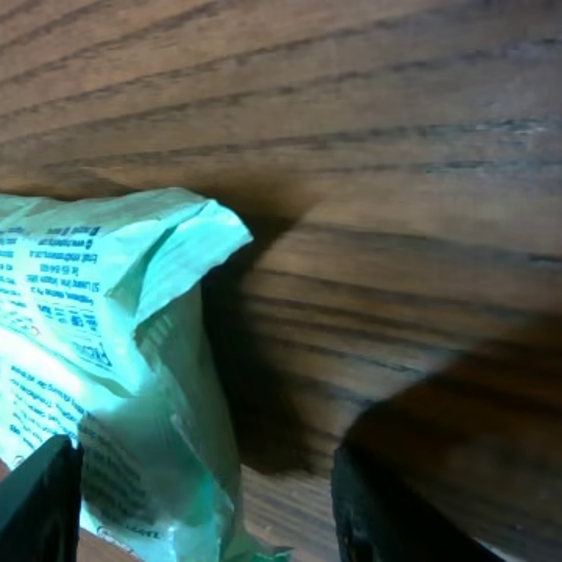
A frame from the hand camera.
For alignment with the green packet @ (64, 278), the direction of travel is left.
